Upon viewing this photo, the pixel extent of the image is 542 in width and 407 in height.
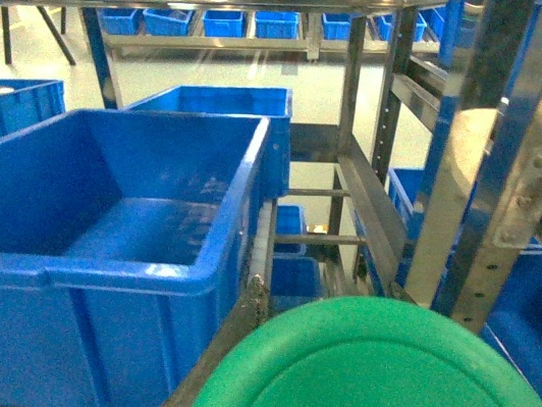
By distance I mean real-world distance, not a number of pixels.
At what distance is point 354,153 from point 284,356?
0.998 meters

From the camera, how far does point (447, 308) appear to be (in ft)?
1.752

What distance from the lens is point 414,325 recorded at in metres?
0.087

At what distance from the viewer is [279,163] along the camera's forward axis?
30.13 inches

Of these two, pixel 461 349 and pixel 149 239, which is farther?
pixel 149 239

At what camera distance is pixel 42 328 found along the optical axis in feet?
1.045

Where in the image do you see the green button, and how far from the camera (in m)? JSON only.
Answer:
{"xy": [369, 371], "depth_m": 0.083}

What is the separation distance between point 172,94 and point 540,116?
0.868 metres

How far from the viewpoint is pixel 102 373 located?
34.2 centimetres

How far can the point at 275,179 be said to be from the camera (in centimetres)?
77.8

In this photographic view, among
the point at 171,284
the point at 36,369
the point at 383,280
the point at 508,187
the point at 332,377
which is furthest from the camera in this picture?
the point at 383,280

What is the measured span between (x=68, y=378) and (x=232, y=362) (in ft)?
1.086

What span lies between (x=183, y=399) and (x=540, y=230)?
466 millimetres

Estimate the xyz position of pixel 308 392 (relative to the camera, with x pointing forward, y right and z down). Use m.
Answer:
(0.082, 0.007, 0.038)

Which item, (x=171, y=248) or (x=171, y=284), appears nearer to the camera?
(x=171, y=284)

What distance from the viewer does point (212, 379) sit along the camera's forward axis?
0.081 metres

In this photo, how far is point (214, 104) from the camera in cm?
111.7

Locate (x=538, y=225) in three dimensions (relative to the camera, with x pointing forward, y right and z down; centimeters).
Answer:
(43.4, 29.0, 2.4)
